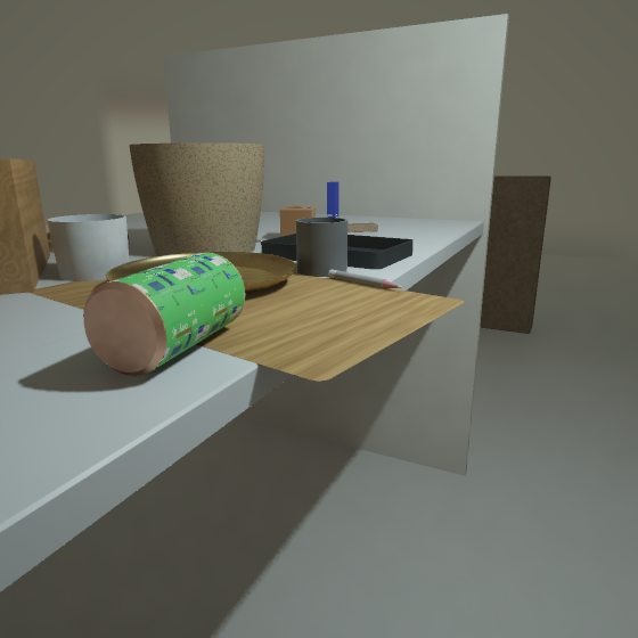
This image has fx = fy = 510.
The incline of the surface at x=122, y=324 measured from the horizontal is 90 degrees.
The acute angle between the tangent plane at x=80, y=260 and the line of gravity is 4 degrees.
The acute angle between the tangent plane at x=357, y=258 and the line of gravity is 0 degrees.
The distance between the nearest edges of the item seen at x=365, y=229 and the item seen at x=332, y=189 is 0.8 centimeters.
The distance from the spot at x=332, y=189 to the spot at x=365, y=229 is 10.8 centimeters.
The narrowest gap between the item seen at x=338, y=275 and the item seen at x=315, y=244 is 0.6 centimeters.
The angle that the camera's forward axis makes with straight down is 73 degrees.
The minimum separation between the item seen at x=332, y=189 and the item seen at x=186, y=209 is 17.2 centimeters.
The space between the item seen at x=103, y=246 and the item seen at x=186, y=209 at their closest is 6.9 centimeters.
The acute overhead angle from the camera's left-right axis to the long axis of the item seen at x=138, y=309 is 71 degrees.
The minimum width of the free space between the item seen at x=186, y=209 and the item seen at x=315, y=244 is 13.0 centimeters.
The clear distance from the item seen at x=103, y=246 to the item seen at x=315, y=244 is 21.8 centimeters.
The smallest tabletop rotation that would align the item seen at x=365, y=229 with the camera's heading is 78 degrees.
